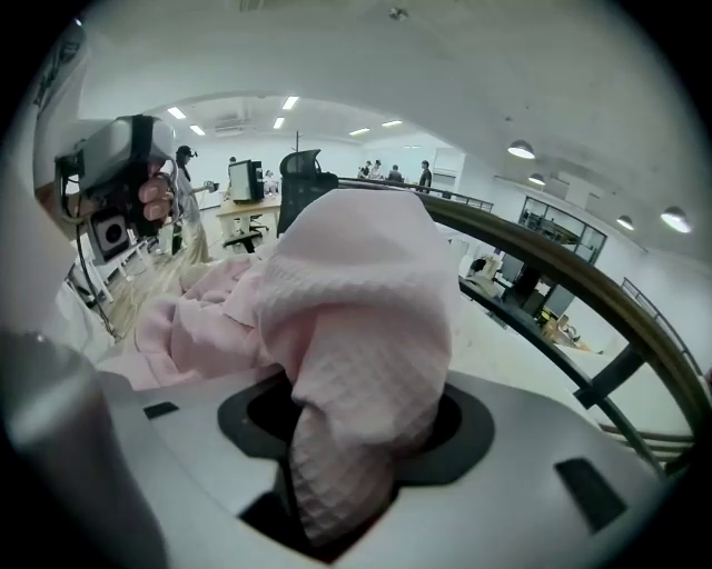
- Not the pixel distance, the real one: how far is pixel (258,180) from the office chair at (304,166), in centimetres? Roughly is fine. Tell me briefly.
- The direct distance between pixel (258,180) and the office chair at (304,166) works out to 120 cm.
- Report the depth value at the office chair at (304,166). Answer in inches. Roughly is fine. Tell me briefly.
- The office chair at (304,166) is at a depth of 30 in.
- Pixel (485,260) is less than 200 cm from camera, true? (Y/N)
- N
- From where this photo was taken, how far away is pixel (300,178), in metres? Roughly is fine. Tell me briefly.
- Along the camera's viewing axis, pixel (300,178) is 0.83 m out.
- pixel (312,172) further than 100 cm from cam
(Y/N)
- N
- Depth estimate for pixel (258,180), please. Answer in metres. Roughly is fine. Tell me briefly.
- From where the picture was taken, pixel (258,180) is about 1.52 m away.
